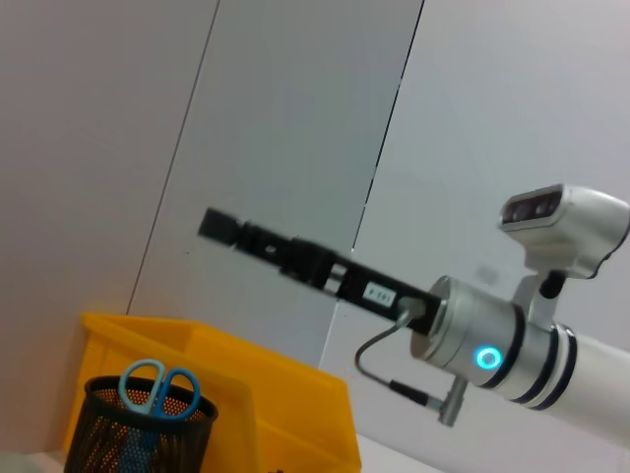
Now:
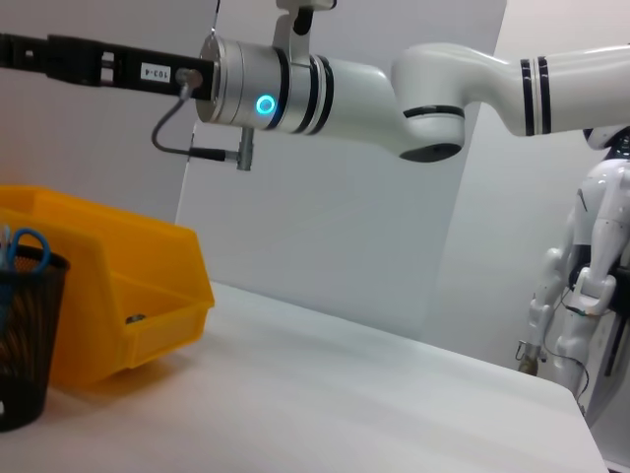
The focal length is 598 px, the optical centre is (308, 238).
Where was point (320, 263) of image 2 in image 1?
[478, 428]
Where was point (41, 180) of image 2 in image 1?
[200, 316]
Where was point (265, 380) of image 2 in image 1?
out of view
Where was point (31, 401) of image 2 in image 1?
out of view
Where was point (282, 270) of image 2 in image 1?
[433, 431]
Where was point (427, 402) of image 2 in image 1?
out of view
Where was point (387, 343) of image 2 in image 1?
out of view
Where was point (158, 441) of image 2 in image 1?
out of view
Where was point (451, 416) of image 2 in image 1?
out of view
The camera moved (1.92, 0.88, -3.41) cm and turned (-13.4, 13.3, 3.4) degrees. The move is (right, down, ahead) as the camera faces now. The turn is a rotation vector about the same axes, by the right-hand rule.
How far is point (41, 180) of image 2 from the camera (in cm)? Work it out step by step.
Same point in image 1: (200, 316)
Lens distortion: small
Without the rotation = (200, 316) rotated by (13.4, -13.3, -3.4) degrees = (49, 187)
Parallax in x = 49 - 41 = 8 px, too small to triangulate
Estimated depth ~ 62.6 cm
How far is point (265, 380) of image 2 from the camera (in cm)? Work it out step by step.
Same point in image 1: out of view, so can't triangulate
Estimated depth ~ 56.4 cm
